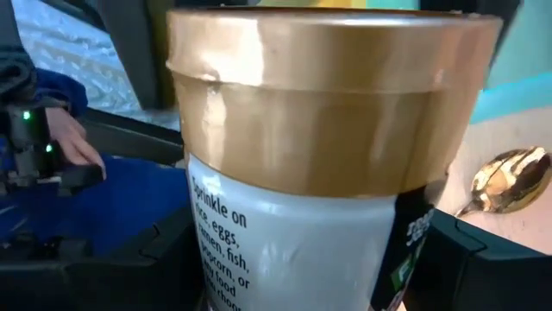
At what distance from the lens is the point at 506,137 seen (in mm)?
239

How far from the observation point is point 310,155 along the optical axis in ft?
0.149

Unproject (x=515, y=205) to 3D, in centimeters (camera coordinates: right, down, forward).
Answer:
(18.8, 4.0, 21.7)

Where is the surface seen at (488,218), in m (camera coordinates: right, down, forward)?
(0.181, 0.054, 0.234)

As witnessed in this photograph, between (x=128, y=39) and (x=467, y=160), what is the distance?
28.7 cm

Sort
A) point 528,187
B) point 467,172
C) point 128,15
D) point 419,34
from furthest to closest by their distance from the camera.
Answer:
point 467,172 → point 528,187 → point 128,15 → point 419,34

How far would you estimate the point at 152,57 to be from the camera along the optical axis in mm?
68

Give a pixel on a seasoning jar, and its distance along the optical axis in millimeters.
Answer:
(310, 173), 47 millimeters

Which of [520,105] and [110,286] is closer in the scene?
[110,286]

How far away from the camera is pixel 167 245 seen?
0.209 ft

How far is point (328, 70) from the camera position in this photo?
0.125 feet

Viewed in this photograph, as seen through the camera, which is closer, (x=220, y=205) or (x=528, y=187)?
(x=220, y=205)

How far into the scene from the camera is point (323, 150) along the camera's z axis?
0.148 feet

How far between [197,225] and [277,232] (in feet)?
0.085

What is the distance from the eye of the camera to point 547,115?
224 millimetres

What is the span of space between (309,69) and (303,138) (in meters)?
0.011

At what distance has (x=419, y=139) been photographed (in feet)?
0.150

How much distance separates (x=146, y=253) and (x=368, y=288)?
1.87 inches
